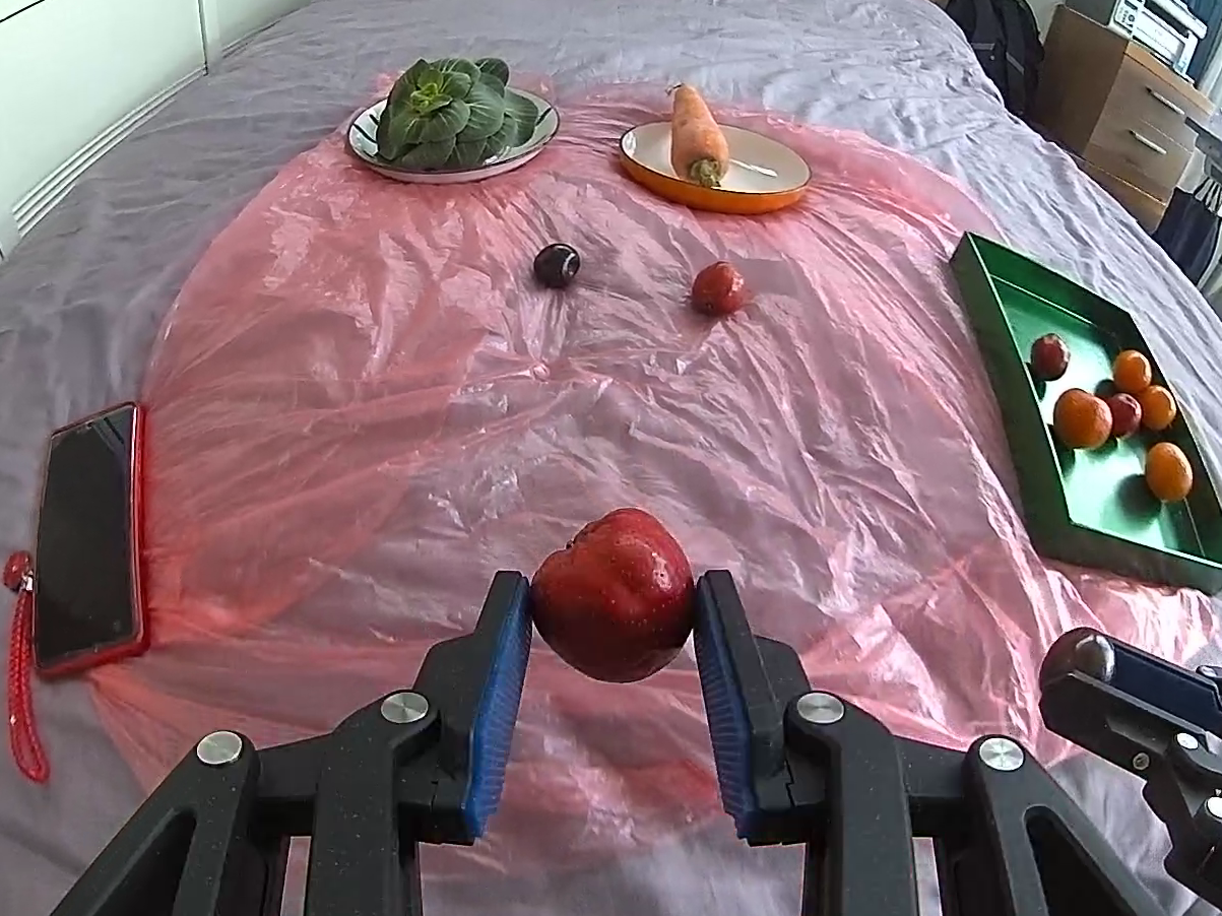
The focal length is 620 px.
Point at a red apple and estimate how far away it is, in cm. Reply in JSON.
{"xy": [612, 602], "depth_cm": 10.9}
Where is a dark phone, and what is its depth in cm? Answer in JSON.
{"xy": [86, 547], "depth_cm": 23.2}
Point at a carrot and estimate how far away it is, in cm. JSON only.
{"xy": [696, 139], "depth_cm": 46.5}
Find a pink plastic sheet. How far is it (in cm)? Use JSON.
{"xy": [380, 418], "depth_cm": 29.2}
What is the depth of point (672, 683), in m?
0.22
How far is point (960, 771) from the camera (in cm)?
6.7
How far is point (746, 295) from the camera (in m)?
0.38
